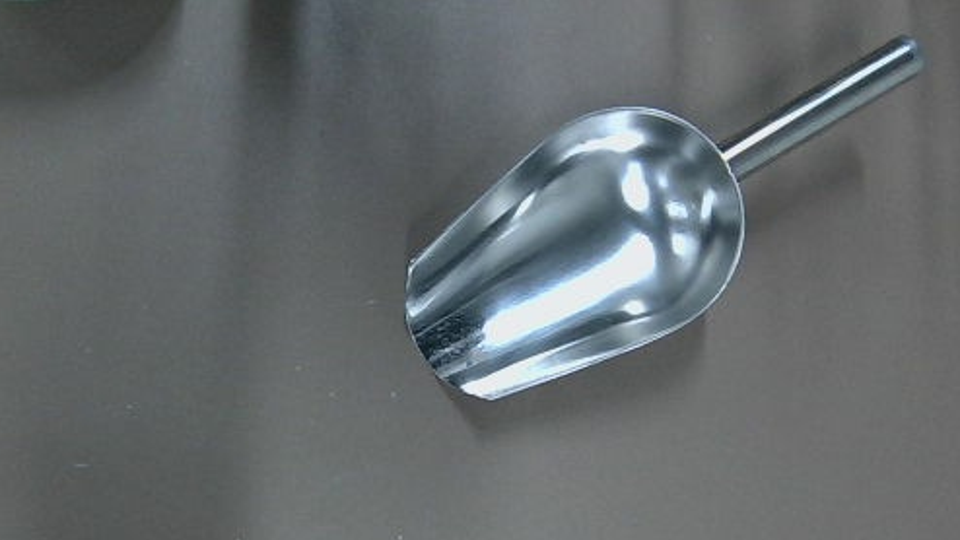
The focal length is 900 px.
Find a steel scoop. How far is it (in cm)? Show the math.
Location: (605, 241)
Edges: (595, 113), (731, 272)
Size in pixels = √((731 − 595)² + (272 − 113)²) = 209 px
Real size ≈ 8.7 cm
Distance from the camera = focal length × real size / size in pixels = 900 × 8.7 / 209 = 37.5 cm
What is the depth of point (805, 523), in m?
0.41
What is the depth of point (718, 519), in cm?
40.3
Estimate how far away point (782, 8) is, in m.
0.42
